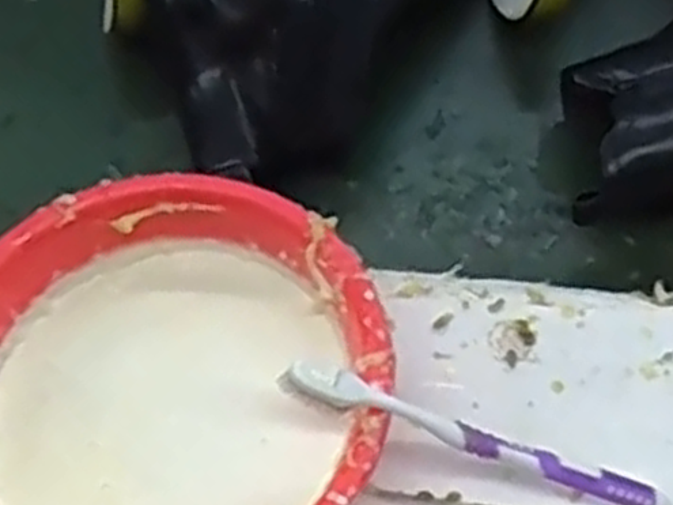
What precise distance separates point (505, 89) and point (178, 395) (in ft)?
0.98

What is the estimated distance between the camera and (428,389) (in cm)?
48.3

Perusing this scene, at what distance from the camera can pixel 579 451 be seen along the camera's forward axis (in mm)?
473

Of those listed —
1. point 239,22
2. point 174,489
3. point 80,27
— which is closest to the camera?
point 174,489

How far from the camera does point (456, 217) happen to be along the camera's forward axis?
57.6cm

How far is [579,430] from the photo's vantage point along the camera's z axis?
1.563 ft

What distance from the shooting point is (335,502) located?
0.40m

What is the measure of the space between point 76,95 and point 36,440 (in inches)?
9.77

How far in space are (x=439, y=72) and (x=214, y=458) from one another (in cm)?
30.7

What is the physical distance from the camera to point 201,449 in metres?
0.44

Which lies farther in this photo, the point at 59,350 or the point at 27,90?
the point at 27,90

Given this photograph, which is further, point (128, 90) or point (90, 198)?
point (128, 90)

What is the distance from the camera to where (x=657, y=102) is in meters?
0.53

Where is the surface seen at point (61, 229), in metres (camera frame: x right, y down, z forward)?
(-0.124, -0.010, 0.471)

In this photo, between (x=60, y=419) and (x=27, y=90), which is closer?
(x=60, y=419)

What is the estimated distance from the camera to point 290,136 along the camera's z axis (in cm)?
56.9

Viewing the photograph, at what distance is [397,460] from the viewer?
18.63 inches

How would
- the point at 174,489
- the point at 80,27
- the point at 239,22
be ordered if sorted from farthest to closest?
1. the point at 80,27
2. the point at 239,22
3. the point at 174,489

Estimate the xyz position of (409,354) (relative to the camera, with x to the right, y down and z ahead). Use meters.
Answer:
(0.036, 0.050, 0.498)

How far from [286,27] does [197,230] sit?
0.15m

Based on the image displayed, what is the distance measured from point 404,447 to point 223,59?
0.769 feet

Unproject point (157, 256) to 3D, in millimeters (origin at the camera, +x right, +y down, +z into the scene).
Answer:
(-84, 2, 488)

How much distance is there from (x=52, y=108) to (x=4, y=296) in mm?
190
